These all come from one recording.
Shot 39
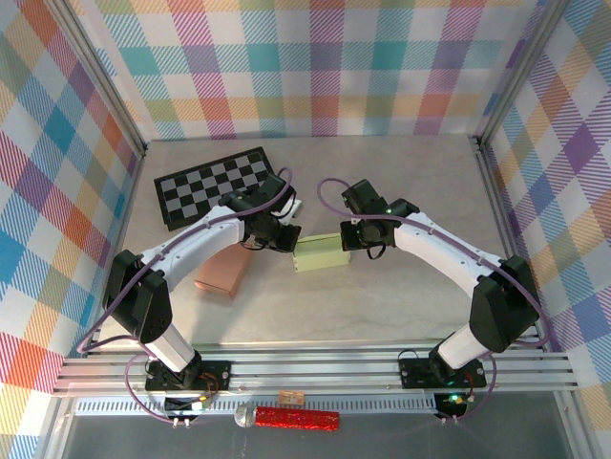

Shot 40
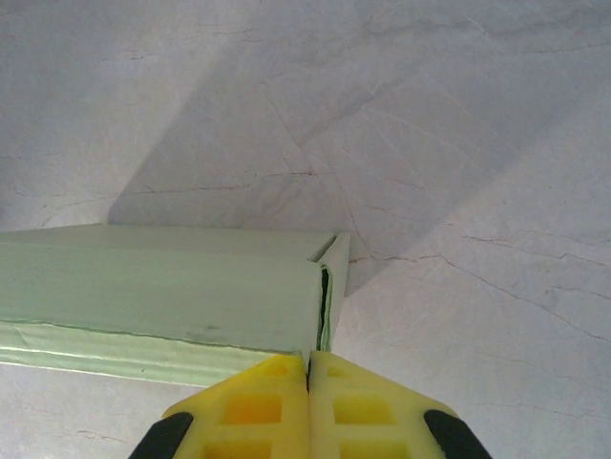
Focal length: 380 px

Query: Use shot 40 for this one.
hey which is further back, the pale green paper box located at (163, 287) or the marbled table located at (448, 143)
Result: the marbled table
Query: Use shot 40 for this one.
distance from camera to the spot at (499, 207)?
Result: 19.4cm
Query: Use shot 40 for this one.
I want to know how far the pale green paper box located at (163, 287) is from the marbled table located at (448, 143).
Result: 15.9cm
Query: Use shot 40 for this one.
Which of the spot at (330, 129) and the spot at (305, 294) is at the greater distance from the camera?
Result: the spot at (330, 129)
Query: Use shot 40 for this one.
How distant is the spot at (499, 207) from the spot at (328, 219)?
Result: 8.9cm
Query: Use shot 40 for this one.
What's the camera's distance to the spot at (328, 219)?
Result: 20.9cm
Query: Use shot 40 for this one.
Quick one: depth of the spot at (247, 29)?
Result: 21.1cm
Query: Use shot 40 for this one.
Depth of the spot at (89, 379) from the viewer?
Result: 23.9cm
